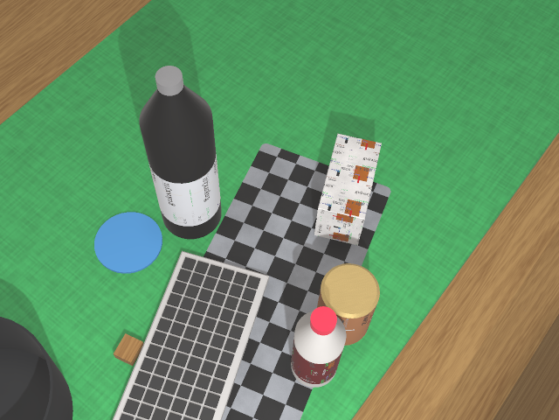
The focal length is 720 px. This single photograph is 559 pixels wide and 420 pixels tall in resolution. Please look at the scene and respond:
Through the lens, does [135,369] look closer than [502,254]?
Yes

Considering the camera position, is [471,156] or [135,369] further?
[471,156]

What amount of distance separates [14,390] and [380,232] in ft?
1.793

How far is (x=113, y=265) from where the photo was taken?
101.9 cm

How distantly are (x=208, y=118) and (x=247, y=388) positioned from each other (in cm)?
35.5

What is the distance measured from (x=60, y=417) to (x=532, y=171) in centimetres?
165.7

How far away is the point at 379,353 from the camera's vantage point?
96.9cm

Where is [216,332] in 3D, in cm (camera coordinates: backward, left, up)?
(-96.3, 8.5, -16.4)

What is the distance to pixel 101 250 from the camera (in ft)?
3.380

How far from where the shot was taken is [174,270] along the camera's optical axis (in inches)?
39.65

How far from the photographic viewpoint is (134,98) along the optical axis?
3.839ft

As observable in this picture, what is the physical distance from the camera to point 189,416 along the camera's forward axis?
35.75 inches

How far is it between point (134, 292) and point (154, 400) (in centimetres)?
16.1

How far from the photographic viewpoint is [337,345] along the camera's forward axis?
0.839 meters

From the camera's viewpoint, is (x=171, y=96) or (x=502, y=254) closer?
(x=171, y=96)

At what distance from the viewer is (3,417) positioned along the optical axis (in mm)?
912

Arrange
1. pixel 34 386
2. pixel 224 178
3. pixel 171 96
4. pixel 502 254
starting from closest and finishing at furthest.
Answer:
pixel 171 96 → pixel 34 386 → pixel 224 178 → pixel 502 254

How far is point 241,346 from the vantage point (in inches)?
37.59

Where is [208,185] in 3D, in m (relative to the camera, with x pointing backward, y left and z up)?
(-0.946, 0.094, 0.032)

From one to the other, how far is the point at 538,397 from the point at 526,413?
41 mm

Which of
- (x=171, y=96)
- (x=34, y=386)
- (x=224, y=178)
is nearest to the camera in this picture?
(x=171, y=96)

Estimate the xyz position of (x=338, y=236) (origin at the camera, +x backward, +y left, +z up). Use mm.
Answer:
(-1039, -85, -38)

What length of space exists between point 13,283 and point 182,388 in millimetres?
291
